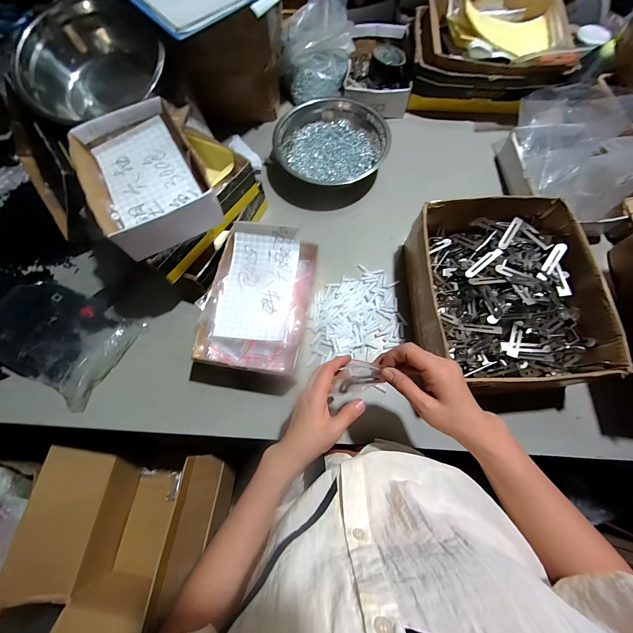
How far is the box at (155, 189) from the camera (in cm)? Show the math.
Edges: (108, 113), (170, 248)
Actual size ≈ 24.0 cm
Size in the image = √((170 − 108)² + (248 − 113)²) = 149 px
Focal length ≈ 290 px
Distance = focal length × actual size / size in the image = 290 × 24.0 / 149 = 46.7 cm
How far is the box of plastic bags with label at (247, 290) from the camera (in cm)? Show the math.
Edges: (275, 226), (241, 370)
Actual size ≈ 27.4 cm
Size in the image = √((275 − 241)² + (370 − 226)²) = 148 px
Distance = focal length × actual size / size in the image = 290 × 27.4 / 148 = 53.7 cm
